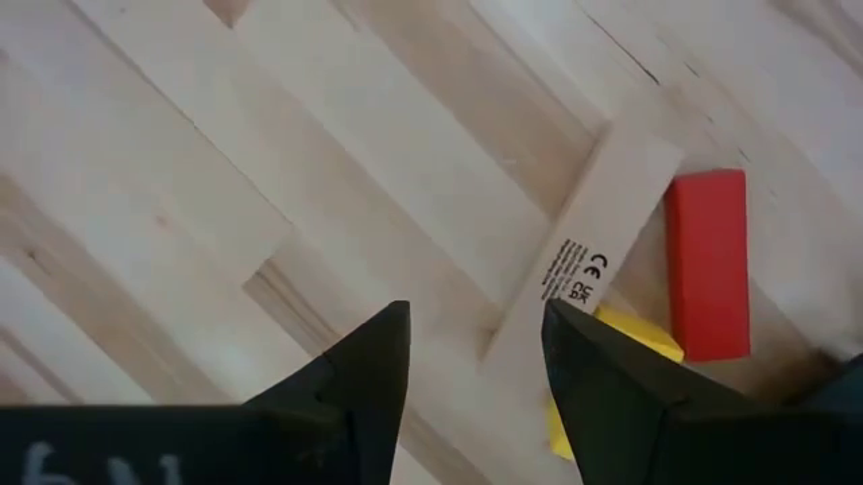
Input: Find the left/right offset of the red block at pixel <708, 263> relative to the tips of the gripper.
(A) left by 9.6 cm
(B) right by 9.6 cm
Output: B
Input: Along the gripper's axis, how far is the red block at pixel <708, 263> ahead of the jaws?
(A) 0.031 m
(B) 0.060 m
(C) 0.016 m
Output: B
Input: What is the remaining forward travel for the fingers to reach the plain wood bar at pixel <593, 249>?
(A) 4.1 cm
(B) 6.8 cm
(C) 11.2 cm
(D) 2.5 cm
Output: B
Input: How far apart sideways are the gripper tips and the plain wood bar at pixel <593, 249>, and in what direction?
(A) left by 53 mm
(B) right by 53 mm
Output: B
